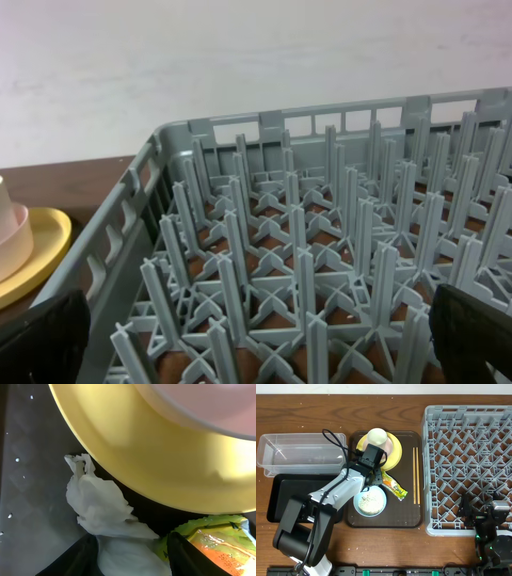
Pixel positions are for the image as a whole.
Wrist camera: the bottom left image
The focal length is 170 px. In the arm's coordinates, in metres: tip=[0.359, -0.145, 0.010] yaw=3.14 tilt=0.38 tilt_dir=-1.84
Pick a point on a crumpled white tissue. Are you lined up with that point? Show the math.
Crumpled white tissue: at (100, 504)
Where the gripper would land: (128, 541)
Error right in the picture ≈ -0.015 m
Error up in the picture ≈ 0.023 m
Picture right, in the arm's axes = (cos(yaw), sin(yaw)) = (cos(3.14), sin(3.14)) = (-1.000, 0.002)
Picture up, in the arm's axes = (-sin(yaw), cos(yaw)) = (-0.002, -1.000)
Move = error right * picture right + error up * picture up = -0.015 * (-1.000, 0.002) + 0.023 * (-0.002, -1.000) = (0.015, -0.023) m
Target = tip + move = (0.359, -0.145) + (0.015, -0.023) = (0.374, -0.168) m
Length of the move = sqrt(0.015^2 + (-0.023)^2) = 0.027 m
Lined up (within 0.02 m)? 0.027 >= 0.02, so no
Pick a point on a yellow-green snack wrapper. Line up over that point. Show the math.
Yellow-green snack wrapper: at (225, 543)
Where the gripper would land: (128, 541)
Error right in the picture ≈ 0.052 m
Error up in the picture ≈ 0.000 m
Picture right, in the arm's axes = (cos(yaw), sin(yaw)) = (cos(3.14), sin(3.14)) = (-1.000, 0.002)
Picture up, in the arm's axes = (-sin(yaw), cos(yaw)) = (-0.002, -1.000)
Move = error right * picture right + error up * picture up = 0.052 * (-1.000, 0.002) + 0.000 * (-0.002, -1.000) = (-0.052, 0.000) m
Target = tip + move = (0.359, -0.145) + (-0.052, 0.000) = (0.307, -0.145) m
Length of the move = sqrt((-0.052)^2 + 0.000^2) = 0.052 m
Lined up already (within 0.02 m)? 0.052 >= 0.02, so no
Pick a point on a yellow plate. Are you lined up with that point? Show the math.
Yellow plate: at (172, 453)
Where the gripper would land: (128, 541)
Error right in the picture ≈ 0.026 m
Error up in the picture ≈ 0.049 m
Picture right, in the arm's axes = (cos(yaw), sin(yaw)) = (cos(3.14), sin(3.14)) = (-1.000, 0.002)
Picture up, in the arm's axes = (-sin(yaw), cos(yaw)) = (-0.002, -1.000)
Move = error right * picture right + error up * picture up = 0.026 * (-1.000, 0.002) + 0.049 * (-0.002, -1.000) = (-0.026, -0.049) m
Target = tip + move = (0.359, -0.145) + (-0.026, -0.049) = (0.333, -0.194) m
Length of the move = sqrt((-0.026)^2 + (-0.049)^2) = 0.055 m
Lined up (within 0.02 m)? 0.055 >= 0.02, so no
